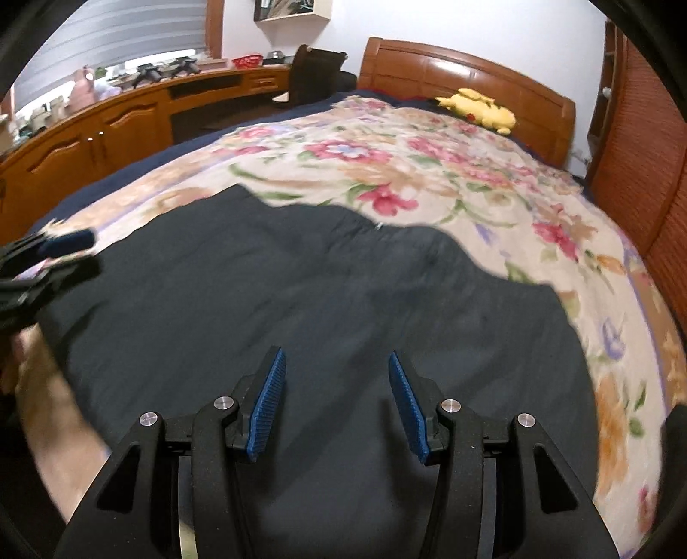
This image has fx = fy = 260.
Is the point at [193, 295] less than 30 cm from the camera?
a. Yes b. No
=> a
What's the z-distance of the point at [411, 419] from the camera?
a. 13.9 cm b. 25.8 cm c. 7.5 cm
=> c
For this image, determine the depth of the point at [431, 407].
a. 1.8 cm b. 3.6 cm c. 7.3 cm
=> c
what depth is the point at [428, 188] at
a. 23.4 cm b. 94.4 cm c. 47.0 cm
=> c
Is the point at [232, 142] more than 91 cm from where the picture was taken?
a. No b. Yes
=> a
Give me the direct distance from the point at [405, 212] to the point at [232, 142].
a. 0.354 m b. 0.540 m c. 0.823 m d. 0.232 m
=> b
